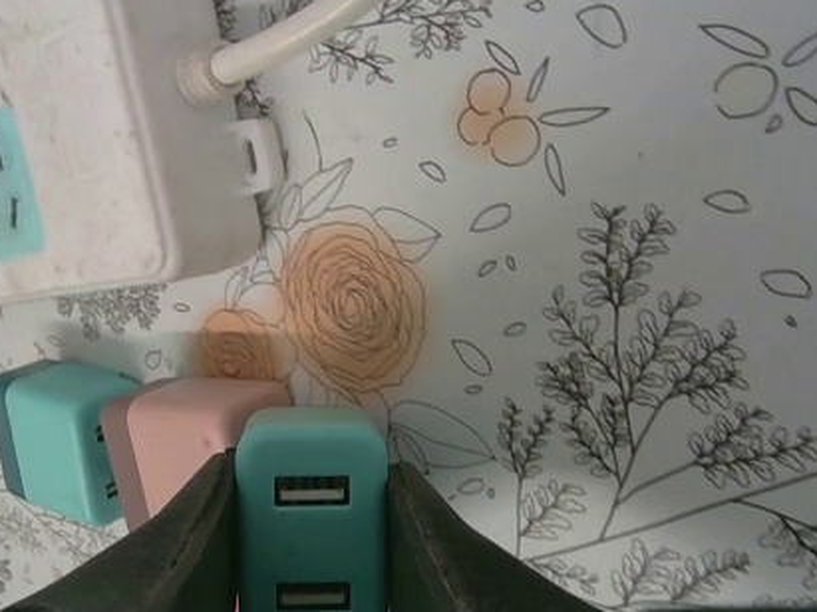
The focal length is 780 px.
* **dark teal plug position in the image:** (309, 559)
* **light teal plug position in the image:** (52, 438)
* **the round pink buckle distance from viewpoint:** Not in view
